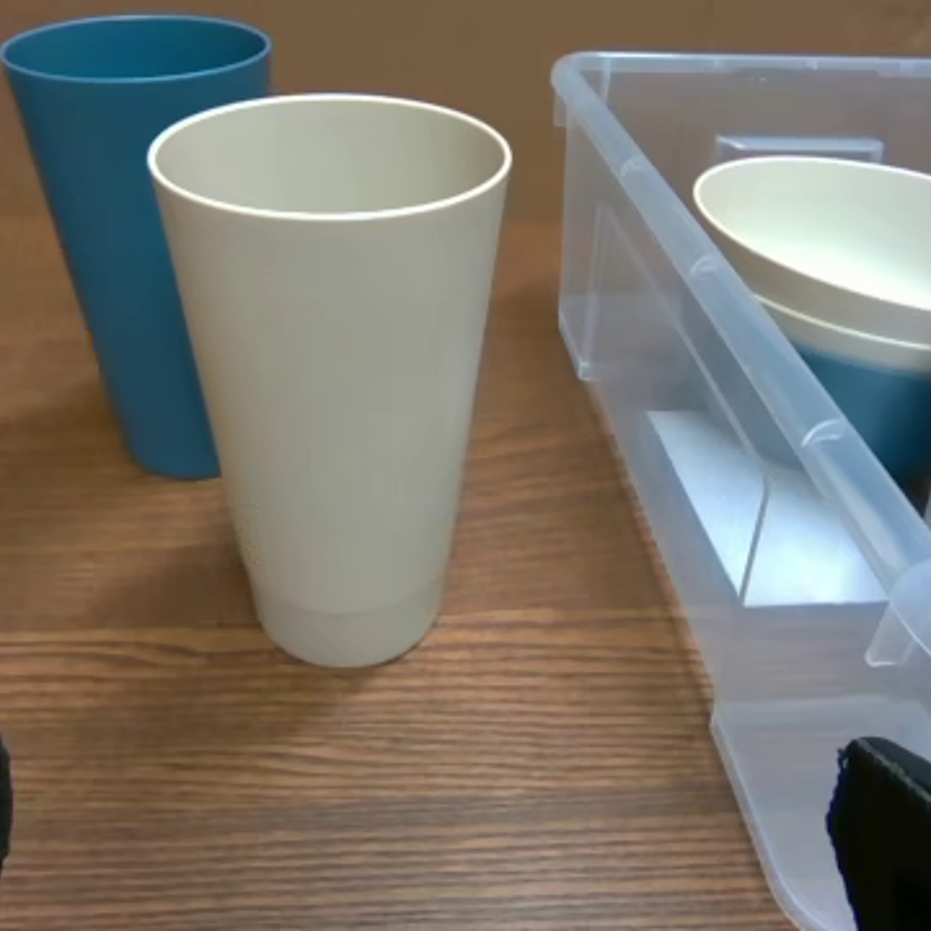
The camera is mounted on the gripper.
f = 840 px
- With the gripper at the image centre, which of its sides is less likely to bump the blue bowl located at 898,404, right or left?
Options: right | left
- left
- Would the blue bowl located at 898,404 be on the right or left hand side of a person facing the camera head-on?
Options: left | right
- left
